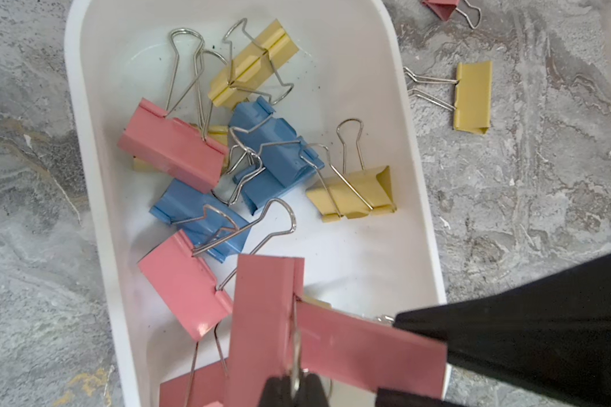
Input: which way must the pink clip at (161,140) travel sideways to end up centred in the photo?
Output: Right.
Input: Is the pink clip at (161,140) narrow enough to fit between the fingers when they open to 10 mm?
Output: No.
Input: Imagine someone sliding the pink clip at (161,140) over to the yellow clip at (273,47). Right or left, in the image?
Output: Right.
